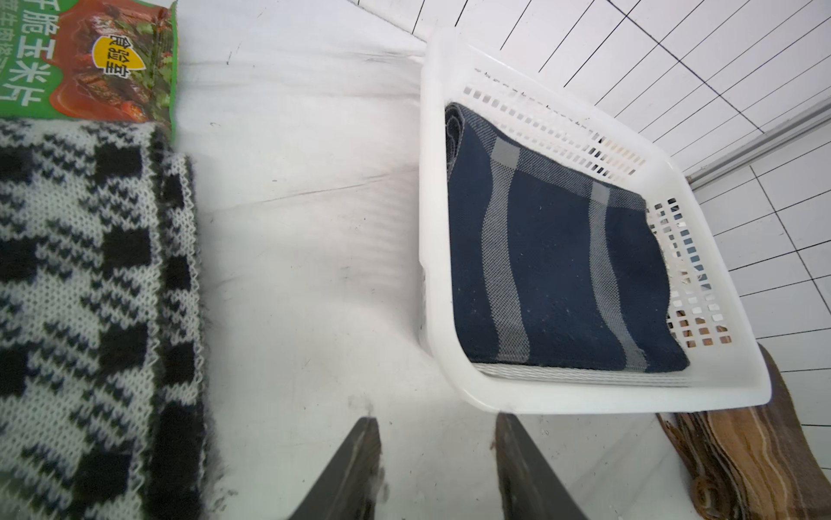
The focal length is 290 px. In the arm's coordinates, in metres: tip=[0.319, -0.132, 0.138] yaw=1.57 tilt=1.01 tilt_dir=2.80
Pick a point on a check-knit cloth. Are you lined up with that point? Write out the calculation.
Check-knit cloth: at (90, 279)
Where the gripper would land, going straight down: (335, 418)
Offset right in the picture ≈ -0.127 m
Offset up in the picture ≈ 0.054 m
Picture right, in the arm's axes = (cos(yaw), sin(yaw)) = (cos(1.57), sin(1.57)) = (0.001, 1.000)
Picture up, in the arm's axes = (-sin(yaw), cos(yaw)) = (-1.000, 0.001)
Move = offset right * picture right + offset up * picture up = -0.127 * (0.001, 1.000) + 0.054 * (-1.000, 0.001) = (-0.054, -0.127) m
New position = tip + move = (0.319, -0.132) + (-0.054, -0.127) = (0.265, -0.259) m
Distance to move = sqrt((-0.054)^2 + (-0.127)^2) = 0.138 m
Lined up (within 0.02 m)? 0.138 >= 0.02, so no
